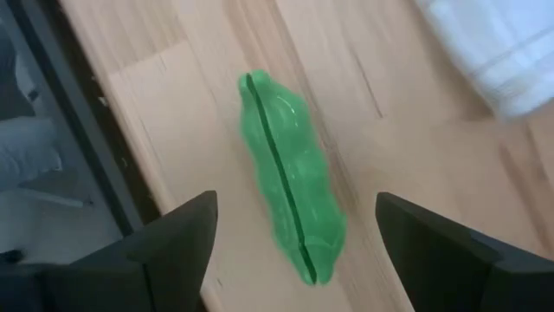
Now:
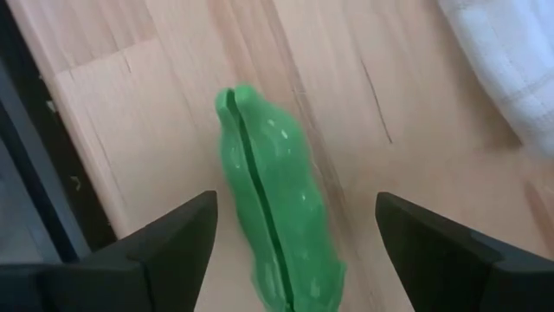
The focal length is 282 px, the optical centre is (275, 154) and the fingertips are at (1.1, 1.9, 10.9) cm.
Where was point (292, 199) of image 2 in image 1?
[301, 162]
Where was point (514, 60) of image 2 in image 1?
[476, 43]
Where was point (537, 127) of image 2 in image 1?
[499, 95]
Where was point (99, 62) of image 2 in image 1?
[141, 63]
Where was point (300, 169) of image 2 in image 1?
[306, 139]
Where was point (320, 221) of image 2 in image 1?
[324, 181]
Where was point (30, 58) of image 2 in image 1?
[86, 62]
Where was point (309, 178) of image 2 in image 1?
[314, 147]
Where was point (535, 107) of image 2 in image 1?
[496, 78]
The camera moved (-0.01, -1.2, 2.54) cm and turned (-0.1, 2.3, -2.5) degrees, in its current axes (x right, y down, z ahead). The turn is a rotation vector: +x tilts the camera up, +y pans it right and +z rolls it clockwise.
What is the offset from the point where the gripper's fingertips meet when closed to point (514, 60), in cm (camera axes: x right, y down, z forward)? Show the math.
In image 1: (476, 43)
Lens distortion: small
Corrected for the turn = (476, 43) rotated by (0.1, -2.3, 2.5) degrees = (464, 54)
Parallax in x = 464 - 514 = -50 px
Pixels from centre = 464 - 275 = 189 px
Depth = (focal length * move right - pixels from centre * move ahead) / parallax = (282 * (-0.01) - 189 * 2.54) / (-50) = (-2.82 - 480.06) / (-50) = -482.88 / (-50) = 9.7 cm
Right of the camera = (x - centre x) * depth / focal length = (514 - 275) * 9.7 / 282 = 8.2 cm
Down from the camera = (y - centre y) * depth / focal length = (60 - 154) * 9.7 / 282 = -3.2 cm
Offset = (right, down, depth) - fingertips = (8.2, -3.2, 9.7) - (1.1, 1.9, 10.9) = (7.1, -5.1, -1.2) cm
Between the fingers? no
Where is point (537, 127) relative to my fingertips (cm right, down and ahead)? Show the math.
In image 1: (499, 95)
Lens distortion: small
Corrected for the turn = (499, 95) rotated by (0.1, -2.3, 2.5) degrees = (483, 106)
Parallax in x = 483 - 537 = -54 px
Pixels from centre = 483 - 275 = 208 px
Depth = (focal length * move right - pixels from centre * move ahead) / parallax = (282 * (-0.01) - 208 * 2.54) / (-54) = (-2.82 - 528.32) / (-54) = -531.14 / (-54) = 9.8 cm
Right of the camera = (x - centre x) * depth / focal length = (537 - 275) * 9.8 / 282 = 9.1 cm
Down from the camera = (y - centre y) * depth / focal length = (127 - 154) * 9.8 / 282 = -0.9 cm
Offset = (right, down, depth) - fingertips = (9.1, -0.9, 9.8) - (1.1, 1.9, 10.9) = (8.0, -2.8, -1.1) cm
Between the fingers? no
